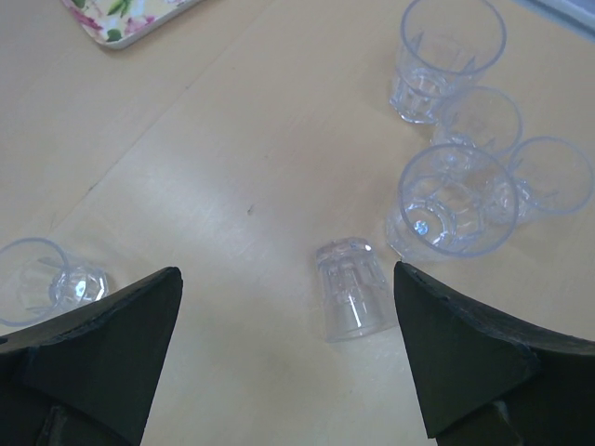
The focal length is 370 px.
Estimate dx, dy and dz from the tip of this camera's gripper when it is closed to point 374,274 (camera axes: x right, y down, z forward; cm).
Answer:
(7.1, 2.4, 17.5)

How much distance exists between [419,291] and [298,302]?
215 millimetres

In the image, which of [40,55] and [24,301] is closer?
[24,301]

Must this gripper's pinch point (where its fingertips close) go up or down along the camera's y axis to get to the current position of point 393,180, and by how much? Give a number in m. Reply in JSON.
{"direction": "up", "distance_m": 0.062}

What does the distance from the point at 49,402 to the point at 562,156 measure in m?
0.43

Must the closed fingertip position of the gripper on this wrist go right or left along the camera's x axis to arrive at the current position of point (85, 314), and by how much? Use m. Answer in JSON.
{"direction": "left", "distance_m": 0.050}

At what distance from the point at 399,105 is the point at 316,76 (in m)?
0.09

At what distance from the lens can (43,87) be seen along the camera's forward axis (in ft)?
1.26

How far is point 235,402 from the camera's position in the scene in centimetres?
30.4

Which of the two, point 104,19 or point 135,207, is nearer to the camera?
point 135,207

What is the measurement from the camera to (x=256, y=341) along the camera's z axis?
0.32 meters

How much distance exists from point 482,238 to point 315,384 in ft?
0.65

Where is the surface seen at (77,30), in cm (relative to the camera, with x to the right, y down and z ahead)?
(-24.7, -21.8, 40.4)

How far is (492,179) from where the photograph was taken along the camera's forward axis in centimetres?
34.5

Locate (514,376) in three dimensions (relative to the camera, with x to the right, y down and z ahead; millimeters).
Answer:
(39, 27, 66)

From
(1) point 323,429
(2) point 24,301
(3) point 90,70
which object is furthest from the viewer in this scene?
(3) point 90,70

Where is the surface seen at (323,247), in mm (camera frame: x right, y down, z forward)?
(22, 19, 327)

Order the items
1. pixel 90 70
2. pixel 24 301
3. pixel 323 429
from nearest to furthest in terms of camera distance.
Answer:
1. pixel 323 429
2. pixel 24 301
3. pixel 90 70

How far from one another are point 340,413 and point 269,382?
6.4cm

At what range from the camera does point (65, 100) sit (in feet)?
1.25

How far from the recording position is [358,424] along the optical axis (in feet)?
0.98

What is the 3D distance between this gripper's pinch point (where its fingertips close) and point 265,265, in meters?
0.19

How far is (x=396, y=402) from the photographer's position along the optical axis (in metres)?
0.30

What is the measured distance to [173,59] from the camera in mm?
392

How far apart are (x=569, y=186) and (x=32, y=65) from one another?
56.6 centimetres

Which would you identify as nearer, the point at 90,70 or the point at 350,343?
the point at 350,343

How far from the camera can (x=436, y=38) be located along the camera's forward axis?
33.7 cm
